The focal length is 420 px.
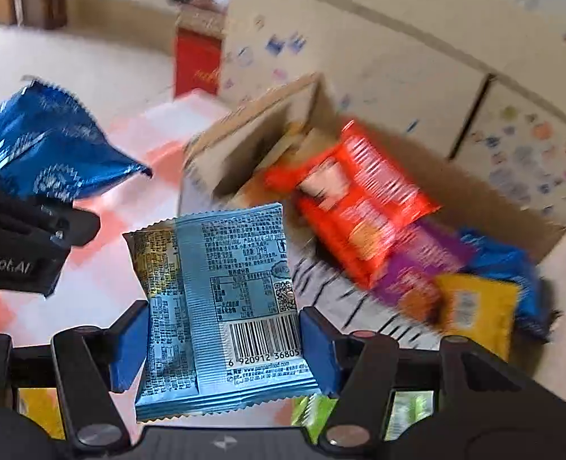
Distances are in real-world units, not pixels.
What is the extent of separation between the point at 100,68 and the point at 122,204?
857 mm

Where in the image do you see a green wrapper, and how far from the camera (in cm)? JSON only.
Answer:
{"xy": [309, 409], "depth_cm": 20.4}

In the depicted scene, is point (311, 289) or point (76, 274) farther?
point (76, 274)

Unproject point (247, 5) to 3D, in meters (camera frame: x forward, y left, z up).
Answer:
(0.379, 0.030, 0.224)

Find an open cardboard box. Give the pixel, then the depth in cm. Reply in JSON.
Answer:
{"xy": [248, 127], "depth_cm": 28.5}

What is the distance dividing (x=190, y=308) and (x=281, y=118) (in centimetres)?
23.4

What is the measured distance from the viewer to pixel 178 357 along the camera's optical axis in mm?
128

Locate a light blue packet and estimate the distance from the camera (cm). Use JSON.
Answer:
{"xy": [222, 303], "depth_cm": 13.8}

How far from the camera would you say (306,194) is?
0.254m

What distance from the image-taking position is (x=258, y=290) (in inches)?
5.61

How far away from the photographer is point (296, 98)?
34.9cm

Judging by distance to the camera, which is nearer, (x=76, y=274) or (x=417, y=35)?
(x=76, y=274)

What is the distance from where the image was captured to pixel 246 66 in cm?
42.4

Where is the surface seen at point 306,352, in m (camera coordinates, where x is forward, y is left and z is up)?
(0.126, -0.008, -0.038)

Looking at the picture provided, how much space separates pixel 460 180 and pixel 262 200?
0.636 ft

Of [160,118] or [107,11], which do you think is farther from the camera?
[107,11]

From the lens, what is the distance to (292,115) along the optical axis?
0.356 m

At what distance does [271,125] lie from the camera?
322 mm

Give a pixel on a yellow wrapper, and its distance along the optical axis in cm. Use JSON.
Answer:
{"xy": [39, 409], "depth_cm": 17.7}

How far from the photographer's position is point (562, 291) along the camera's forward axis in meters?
0.281

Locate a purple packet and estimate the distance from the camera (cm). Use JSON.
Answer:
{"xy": [418, 264], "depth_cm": 28.1}

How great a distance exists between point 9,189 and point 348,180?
0.194 meters

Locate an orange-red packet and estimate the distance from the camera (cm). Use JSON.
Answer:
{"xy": [355, 196], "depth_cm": 26.1}
